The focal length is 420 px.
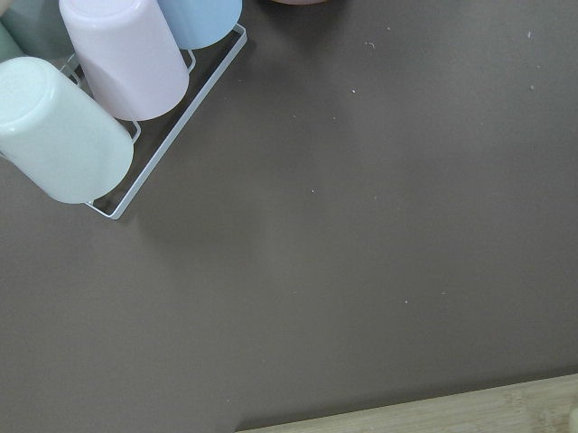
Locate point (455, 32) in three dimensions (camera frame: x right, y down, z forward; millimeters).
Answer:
(171, -191, 431)

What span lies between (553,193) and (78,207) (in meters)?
0.451

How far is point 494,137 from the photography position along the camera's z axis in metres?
0.411

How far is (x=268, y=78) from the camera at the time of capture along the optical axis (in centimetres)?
41.8

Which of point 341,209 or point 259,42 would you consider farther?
point 259,42

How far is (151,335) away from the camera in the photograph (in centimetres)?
37.3

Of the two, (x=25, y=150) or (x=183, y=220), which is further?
(x=183, y=220)

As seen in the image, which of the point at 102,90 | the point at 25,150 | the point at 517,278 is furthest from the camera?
the point at 517,278

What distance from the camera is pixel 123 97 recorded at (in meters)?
0.294

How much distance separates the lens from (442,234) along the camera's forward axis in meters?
0.394

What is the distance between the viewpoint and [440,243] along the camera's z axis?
1.286 ft

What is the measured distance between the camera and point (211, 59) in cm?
41.6

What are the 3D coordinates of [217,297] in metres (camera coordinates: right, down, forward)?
(-0.065, 0.071, 0.380)

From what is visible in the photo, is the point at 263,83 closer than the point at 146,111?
No

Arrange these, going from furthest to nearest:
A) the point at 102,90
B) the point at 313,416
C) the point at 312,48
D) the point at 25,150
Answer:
the point at 312,48
the point at 313,416
the point at 102,90
the point at 25,150

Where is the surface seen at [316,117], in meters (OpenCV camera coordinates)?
(0.027, -0.099, 0.412)

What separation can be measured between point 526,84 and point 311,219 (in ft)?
0.848

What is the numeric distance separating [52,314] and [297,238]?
0.230 metres

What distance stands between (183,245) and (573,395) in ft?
1.191

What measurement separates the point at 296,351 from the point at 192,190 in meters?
0.176

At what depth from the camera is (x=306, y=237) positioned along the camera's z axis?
391mm

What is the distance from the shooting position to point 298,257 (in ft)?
1.271

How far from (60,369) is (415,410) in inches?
12.13
